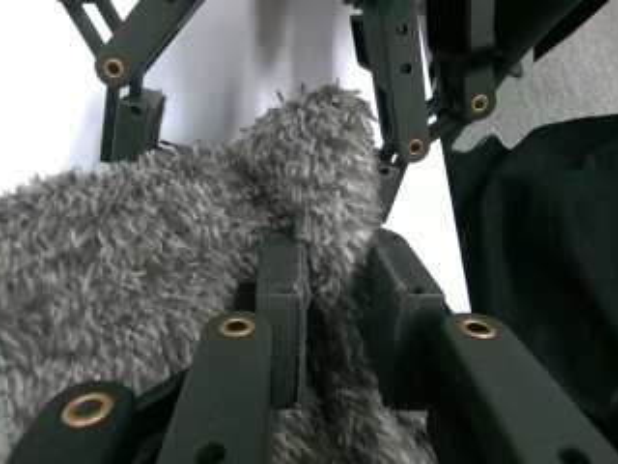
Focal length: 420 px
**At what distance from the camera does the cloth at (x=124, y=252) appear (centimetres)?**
Estimated at 9.8 cm.

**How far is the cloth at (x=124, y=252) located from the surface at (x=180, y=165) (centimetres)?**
I'd say 2.7 cm.

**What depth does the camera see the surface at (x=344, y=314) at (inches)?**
Roughly 3.7 in.

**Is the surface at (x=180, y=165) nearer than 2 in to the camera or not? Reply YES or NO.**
NO.

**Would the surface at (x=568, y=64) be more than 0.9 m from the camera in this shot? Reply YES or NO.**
YES.

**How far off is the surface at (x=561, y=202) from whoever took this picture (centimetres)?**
The depth is 26.4 cm.

